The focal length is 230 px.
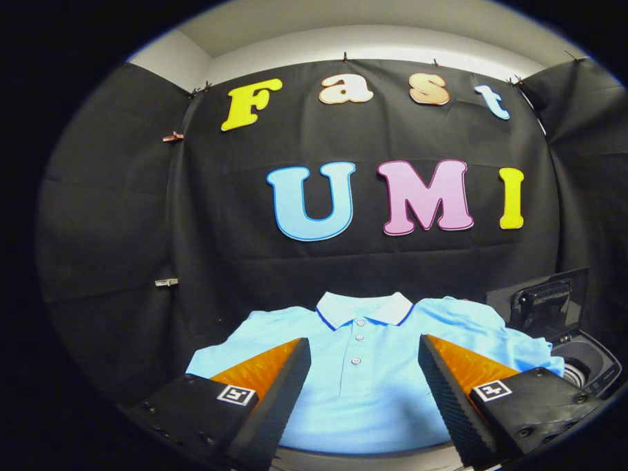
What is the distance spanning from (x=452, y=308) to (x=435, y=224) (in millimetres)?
585

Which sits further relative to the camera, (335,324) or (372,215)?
(372,215)

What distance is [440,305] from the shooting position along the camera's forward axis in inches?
10.98

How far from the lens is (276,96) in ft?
2.70

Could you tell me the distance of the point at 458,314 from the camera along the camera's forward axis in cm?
23.9

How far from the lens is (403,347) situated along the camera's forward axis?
0.657 feet

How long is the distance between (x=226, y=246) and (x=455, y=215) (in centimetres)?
91.1

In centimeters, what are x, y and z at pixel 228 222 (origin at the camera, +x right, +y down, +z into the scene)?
(-34.8, -6.1, 86.5)

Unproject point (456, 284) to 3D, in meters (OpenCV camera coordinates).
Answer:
(0.549, 0.219, 0.738)

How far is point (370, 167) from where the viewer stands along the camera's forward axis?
2.575 ft

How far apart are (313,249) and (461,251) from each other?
574mm

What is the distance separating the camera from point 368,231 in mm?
795

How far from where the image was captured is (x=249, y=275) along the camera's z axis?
863 mm

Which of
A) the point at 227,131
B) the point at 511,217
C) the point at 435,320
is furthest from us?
the point at 227,131

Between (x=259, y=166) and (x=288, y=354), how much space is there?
847 mm

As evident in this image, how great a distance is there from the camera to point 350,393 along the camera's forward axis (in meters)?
0.14

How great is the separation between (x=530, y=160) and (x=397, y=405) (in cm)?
123.4

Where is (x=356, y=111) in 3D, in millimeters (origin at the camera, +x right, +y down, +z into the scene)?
(140, -582, 782)

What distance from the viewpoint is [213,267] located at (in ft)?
2.91

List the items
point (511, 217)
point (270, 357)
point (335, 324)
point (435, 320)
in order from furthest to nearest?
1. point (511, 217)
2. point (335, 324)
3. point (435, 320)
4. point (270, 357)

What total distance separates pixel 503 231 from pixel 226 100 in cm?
145.4

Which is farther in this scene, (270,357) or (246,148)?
(246,148)
